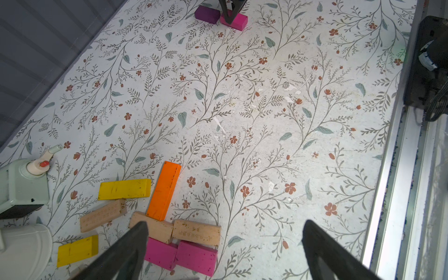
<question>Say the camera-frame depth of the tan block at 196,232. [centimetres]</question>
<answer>Somewhere near 24.2 cm.</answer>
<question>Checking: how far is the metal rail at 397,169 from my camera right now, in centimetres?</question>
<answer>It's about 24.5 cm away.</answer>
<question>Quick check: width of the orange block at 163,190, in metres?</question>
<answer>I'd put it at 0.033 m.</answer>
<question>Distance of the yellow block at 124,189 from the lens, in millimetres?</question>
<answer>The depth is 275 mm.</answer>
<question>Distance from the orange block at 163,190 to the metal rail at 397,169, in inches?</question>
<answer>~14.8 in</answer>
